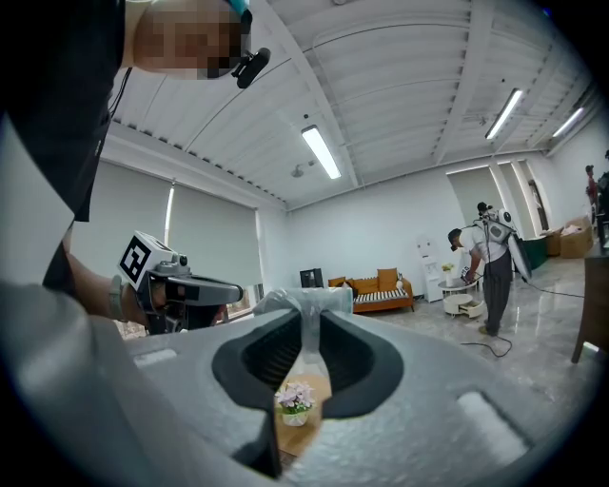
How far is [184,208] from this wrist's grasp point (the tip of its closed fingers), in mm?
2563

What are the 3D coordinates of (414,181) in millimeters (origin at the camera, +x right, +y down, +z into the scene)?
(2525, -1358, 2780)

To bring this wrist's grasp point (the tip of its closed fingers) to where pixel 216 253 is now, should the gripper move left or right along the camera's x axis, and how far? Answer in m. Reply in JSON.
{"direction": "left", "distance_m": 1.511}

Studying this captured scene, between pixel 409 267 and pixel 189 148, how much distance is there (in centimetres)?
459.0

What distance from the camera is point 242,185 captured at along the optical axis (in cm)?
263.1

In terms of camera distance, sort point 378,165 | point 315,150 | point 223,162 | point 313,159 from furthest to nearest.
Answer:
1. point 378,165
2. point 313,159
3. point 223,162
4. point 315,150

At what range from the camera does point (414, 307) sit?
217.4 centimetres

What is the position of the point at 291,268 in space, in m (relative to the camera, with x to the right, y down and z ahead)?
(-0.412, 0.791, 3.696)

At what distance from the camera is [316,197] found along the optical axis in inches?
146.64

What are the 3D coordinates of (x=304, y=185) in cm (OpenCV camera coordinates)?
(-5.6, -126.5, 330.1)

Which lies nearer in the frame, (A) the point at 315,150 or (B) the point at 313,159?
(A) the point at 315,150

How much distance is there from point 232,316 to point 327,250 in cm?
254.1

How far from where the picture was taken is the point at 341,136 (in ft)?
5.694

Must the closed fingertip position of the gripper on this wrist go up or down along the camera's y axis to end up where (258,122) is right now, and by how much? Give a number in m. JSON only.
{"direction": "up", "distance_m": 1.587}

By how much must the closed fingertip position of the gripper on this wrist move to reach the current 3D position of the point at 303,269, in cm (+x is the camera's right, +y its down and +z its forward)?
(-10.8, 78.3, 368.9)

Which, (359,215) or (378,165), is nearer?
(378,165)

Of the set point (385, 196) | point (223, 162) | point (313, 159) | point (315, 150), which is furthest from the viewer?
point (385, 196)

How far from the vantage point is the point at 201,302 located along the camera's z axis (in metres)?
0.168

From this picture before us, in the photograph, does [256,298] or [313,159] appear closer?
[313,159]

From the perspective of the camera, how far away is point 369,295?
2.597m

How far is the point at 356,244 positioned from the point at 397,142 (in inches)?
91.31

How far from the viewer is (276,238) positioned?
347.1cm

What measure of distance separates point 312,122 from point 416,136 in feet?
6.392

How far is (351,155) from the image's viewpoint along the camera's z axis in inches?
95.76

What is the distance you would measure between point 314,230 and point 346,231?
862 mm

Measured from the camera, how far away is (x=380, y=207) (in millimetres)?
3110

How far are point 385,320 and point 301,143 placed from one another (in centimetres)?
326.0
